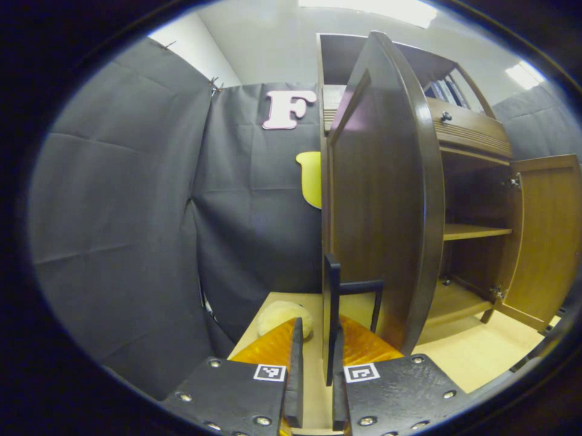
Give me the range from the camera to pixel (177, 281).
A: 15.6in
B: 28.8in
B
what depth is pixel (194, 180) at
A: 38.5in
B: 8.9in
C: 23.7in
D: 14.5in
A
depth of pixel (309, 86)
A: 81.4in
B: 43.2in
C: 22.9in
B
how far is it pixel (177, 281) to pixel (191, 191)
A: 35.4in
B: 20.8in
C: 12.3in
B
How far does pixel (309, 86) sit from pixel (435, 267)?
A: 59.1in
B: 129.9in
A
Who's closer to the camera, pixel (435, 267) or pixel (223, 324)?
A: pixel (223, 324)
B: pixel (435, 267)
B
